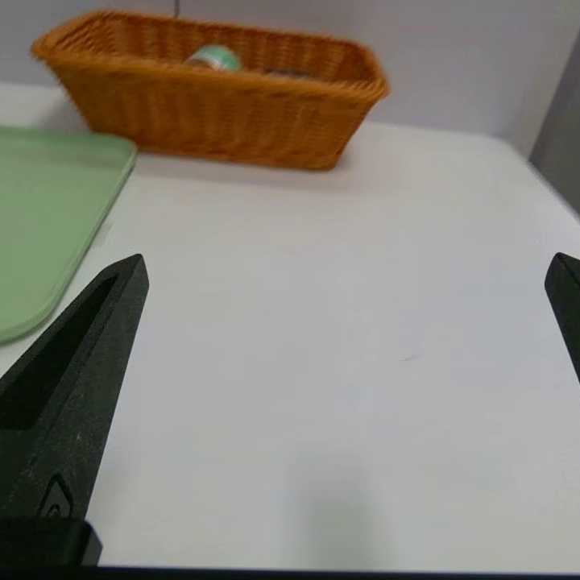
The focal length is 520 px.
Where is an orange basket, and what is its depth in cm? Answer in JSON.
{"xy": [247, 115], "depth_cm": 43.7}
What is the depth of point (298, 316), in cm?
31.1
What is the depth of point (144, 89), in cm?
41.8
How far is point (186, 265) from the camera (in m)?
0.336
